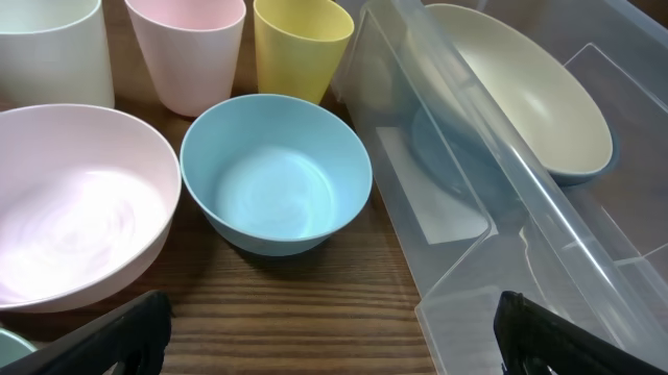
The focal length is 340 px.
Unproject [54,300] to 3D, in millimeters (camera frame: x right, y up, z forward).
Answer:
(-122, -49, 146)

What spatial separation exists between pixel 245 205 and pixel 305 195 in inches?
1.76

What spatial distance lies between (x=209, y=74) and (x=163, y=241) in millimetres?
124

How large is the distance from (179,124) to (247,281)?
143mm

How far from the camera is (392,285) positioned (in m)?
0.232

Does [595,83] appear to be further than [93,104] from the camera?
Yes

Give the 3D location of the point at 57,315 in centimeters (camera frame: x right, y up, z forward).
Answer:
(-14.4, -6.6, 17.4)

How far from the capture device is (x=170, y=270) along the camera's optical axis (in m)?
0.201

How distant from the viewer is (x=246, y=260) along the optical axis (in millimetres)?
216

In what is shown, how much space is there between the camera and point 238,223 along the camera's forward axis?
0.229m

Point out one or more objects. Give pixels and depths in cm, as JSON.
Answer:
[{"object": "light-blue bowl", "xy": [278, 178], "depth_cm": 25.9}]

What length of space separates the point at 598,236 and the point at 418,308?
0.212 m

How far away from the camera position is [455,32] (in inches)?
13.52

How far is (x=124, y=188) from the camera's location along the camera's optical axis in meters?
0.223

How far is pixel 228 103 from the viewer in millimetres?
229

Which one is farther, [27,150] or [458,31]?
[458,31]

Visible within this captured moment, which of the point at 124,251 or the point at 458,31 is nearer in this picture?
the point at 124,251

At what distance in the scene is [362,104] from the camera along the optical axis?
29.1 centimetres
